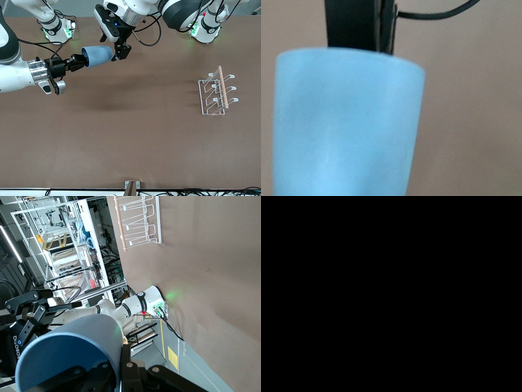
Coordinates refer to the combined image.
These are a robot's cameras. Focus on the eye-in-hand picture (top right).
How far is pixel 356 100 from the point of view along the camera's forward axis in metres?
0.158

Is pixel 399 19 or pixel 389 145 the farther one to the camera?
pixel 399 19

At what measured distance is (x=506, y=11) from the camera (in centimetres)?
95.2

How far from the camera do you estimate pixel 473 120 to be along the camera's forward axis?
74.7 cm

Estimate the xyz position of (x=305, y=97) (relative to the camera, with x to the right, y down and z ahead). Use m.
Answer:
(-0.047, 0.000, 0.161)

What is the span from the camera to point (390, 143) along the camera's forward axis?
16.7 cm

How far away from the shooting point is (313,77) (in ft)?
0.522

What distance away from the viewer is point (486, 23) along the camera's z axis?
90.8 centimetres

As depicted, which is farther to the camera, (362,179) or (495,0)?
(495,0)

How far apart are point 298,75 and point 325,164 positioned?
50 millimetres

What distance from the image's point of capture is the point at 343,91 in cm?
15.7

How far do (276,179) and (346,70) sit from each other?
0.260 feet

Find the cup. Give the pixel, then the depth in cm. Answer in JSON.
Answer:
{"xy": [343, 184], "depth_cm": 15.8}

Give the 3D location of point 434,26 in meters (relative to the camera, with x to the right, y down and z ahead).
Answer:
(0.112, -0.190, 0.854)

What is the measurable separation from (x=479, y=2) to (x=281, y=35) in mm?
572

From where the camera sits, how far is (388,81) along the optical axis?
16.3 centimetres

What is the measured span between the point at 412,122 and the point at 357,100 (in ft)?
0.128
